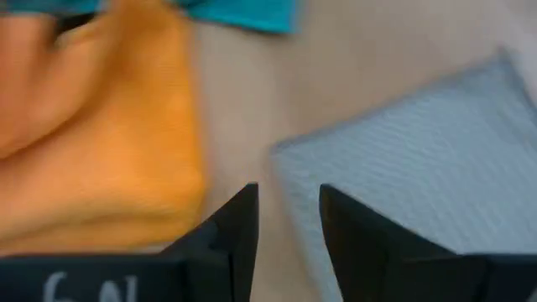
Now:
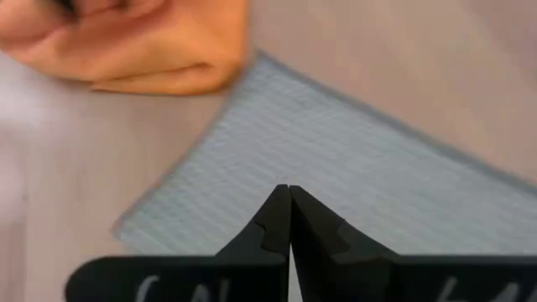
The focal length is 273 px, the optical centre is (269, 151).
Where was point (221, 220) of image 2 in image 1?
hidden
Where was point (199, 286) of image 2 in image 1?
on the gripper
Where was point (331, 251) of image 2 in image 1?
on the gripper
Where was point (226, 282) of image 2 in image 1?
on the gripper
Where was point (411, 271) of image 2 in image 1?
on the gripper
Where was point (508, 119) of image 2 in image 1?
out of view
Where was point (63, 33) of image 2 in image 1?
out of view
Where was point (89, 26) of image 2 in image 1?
out of view
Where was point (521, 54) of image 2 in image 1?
out of view
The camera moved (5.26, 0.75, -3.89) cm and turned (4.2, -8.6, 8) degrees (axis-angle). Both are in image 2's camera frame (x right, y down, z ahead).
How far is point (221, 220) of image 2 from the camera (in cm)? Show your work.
Match in image 1: hidden, so can't triangulate
Estimated depth: about 18.0 cm
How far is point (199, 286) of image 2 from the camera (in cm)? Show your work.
Match in image 1: it moves with the camera, so can't triangulate
Estimated depth: about 3.5 cm
